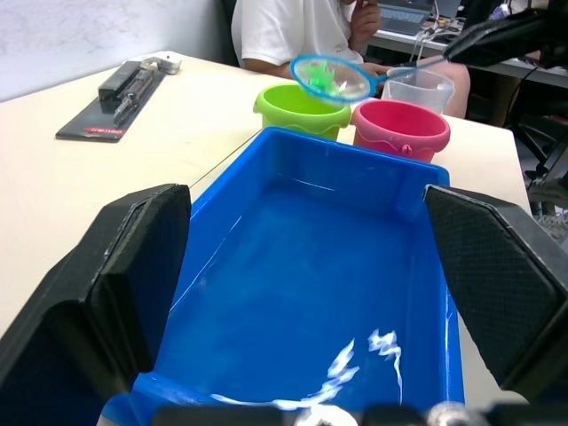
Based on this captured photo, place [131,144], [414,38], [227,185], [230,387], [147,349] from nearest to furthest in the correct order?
1. [147,349]
2. [230,387]
3. [227,185]
4. [131,144]
5. [414,38]

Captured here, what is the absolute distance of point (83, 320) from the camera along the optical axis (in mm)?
55

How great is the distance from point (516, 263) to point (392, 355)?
0.671ft

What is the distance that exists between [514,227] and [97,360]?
80mm

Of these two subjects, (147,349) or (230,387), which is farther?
(230,387)

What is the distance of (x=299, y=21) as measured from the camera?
83.4 centimetres

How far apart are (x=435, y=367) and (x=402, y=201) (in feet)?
0.66

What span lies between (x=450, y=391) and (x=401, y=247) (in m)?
0.18

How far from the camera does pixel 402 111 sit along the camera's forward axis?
1.473 feet

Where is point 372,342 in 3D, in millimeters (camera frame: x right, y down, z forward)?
(65, 94, 251)

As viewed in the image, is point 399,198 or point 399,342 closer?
point 399,342

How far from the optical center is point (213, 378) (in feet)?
0.73

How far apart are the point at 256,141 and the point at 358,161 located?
0.10 metres

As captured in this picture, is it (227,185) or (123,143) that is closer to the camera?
(227,185)

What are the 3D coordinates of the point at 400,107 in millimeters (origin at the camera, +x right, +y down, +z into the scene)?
(153, -135, 448)

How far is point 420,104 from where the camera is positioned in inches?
19.06

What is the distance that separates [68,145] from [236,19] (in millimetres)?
596

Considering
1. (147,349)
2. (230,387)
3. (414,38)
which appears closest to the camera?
(147,349)

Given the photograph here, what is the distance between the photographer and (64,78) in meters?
0.65

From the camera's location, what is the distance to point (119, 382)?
0.215 ft

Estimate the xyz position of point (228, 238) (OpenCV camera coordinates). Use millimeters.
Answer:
(-50, 24, 327)

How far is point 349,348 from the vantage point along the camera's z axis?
0.810ft

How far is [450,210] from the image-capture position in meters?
0.09
